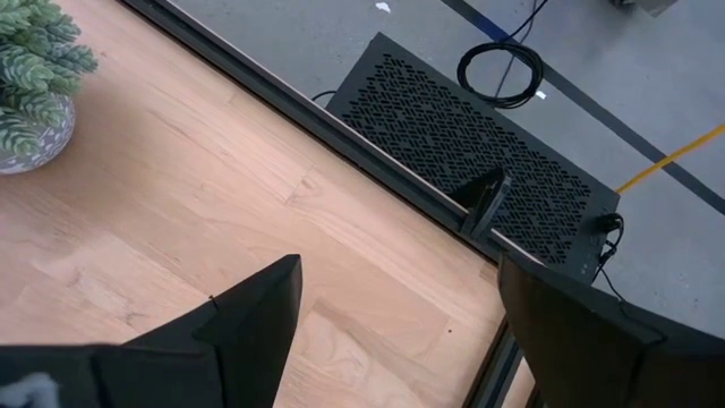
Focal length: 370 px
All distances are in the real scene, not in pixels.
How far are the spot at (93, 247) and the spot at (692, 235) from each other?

1.925 metres

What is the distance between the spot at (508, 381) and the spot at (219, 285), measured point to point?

0.265 metres

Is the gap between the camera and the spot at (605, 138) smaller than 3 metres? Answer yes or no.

yes

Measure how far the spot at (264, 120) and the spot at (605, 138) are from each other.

1.575 metres

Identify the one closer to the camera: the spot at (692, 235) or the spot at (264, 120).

the spot at (264, 120)

